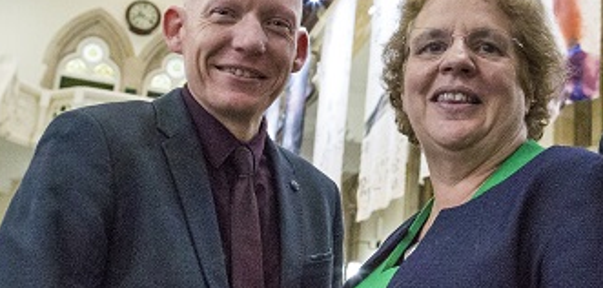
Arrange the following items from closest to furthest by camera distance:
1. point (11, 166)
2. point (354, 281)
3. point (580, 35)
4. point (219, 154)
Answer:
point (354, 281) < point (219, 154) < point (580, 35) < point (11, 166)

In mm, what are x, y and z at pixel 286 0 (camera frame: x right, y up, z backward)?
(-32, 345, -2356)

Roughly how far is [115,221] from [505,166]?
0.84 metres

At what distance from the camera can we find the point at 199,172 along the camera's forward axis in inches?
88.5

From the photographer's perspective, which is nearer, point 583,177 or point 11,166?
point 583,177

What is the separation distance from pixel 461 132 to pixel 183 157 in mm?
713

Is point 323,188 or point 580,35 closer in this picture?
point 323,188

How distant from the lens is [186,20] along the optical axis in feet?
7.88

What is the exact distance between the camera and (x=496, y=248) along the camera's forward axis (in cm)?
157

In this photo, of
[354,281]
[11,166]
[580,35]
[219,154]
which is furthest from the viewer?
[11,166]

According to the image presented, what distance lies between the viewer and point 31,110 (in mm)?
21129

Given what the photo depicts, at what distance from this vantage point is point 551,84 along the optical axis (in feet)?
6.34

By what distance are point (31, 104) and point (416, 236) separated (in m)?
20.1

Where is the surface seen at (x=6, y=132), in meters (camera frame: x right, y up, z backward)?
(-5.74, 0.24, -20.03)

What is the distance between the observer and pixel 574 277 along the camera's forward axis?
1442mm

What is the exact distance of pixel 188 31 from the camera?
239 centimetres

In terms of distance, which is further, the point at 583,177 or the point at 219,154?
the point at 219,154

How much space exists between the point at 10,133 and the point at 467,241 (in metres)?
19.5

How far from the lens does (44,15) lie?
902 inches

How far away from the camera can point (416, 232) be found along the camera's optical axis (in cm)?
193

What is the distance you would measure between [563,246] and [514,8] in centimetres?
56

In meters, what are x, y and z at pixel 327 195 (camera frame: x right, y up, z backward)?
(0.07, -0.14, -2.66)

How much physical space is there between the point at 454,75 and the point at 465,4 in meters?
0.15
